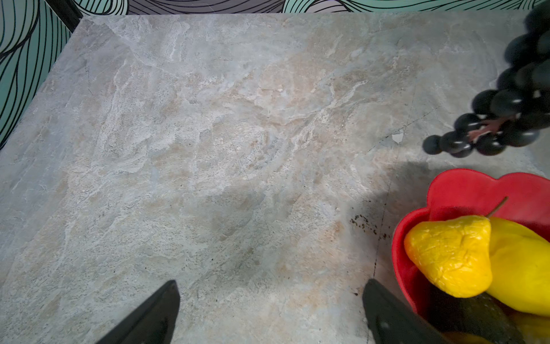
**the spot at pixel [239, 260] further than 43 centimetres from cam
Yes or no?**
no

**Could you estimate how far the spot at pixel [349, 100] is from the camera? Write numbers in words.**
thirty-one centimetres

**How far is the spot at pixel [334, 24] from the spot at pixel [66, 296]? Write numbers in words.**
fifty-six centimetres

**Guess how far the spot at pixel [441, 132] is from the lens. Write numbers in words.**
twenty-eight centimetres

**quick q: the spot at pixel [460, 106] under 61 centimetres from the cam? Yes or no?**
yes

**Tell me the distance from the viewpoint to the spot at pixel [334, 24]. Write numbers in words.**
thirty-nine centimetres

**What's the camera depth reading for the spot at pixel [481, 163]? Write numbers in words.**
twenty-six centimetres

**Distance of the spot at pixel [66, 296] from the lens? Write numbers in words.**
twenty centimetres

